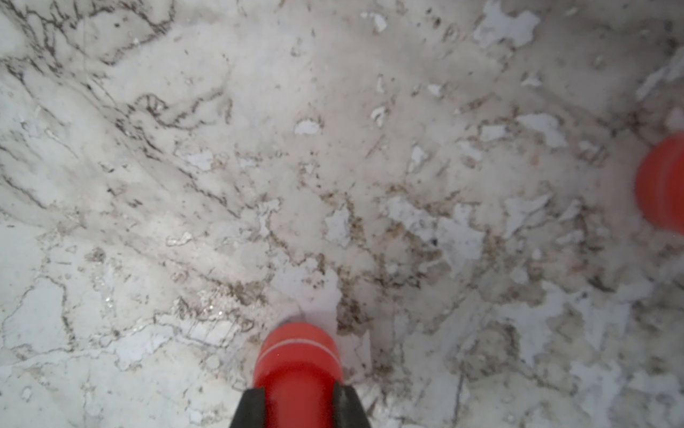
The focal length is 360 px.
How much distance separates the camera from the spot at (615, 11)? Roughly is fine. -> roughly 10cm
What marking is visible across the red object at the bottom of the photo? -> A pale curved line
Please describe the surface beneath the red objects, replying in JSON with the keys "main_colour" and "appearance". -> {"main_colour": "white", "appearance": "marble-like with dark veins and patches"}
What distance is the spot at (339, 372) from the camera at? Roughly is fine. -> roughly 10cm
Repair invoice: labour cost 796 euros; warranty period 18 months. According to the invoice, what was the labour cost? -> The labour cost was 796 euros.
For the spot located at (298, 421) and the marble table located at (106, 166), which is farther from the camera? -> the marble table
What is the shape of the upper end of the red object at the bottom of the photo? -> The upper end of the red object is rounded.
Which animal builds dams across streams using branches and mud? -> The beaver
